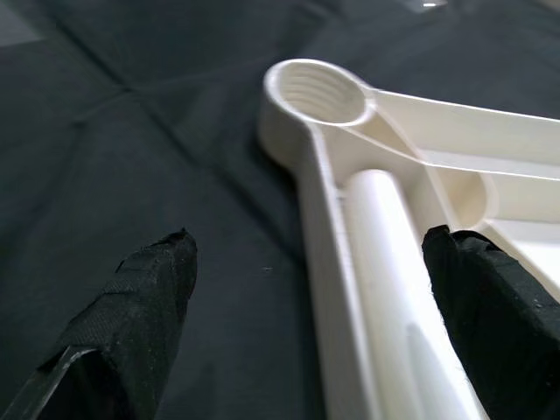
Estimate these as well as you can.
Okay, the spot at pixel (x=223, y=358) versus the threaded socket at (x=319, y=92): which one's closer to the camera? The closer one is the spot at pixel (x=223, y=358).
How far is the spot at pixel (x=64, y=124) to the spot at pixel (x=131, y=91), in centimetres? Roughly 4.2 cm.
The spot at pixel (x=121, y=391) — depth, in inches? I'd say 2.4 in.
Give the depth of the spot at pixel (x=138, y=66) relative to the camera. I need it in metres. The spot at pixel (x=138, y=66) sits about 0.220 m away.
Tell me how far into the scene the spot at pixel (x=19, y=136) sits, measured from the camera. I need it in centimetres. Around 17.1 cm.
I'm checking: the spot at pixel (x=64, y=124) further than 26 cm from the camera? nope
